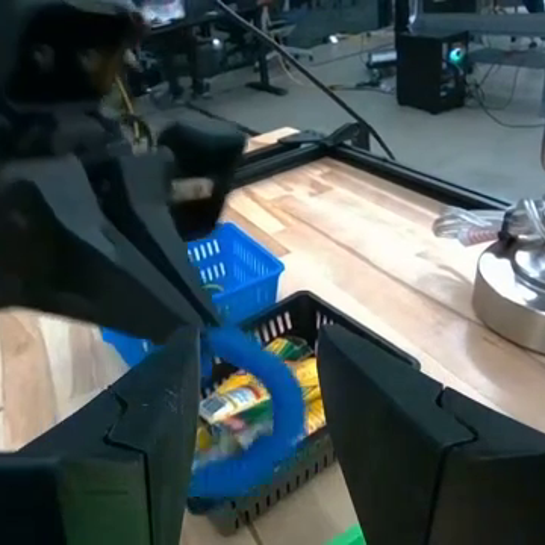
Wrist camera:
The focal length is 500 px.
| the black tray @ column 303, row 312 lateral position vs fingertips | 5.0 centimetres right |
| jaw tips to the black tray @ column 303, row 312 forward along the gripper's pointing direction | 23.7 centimetres |
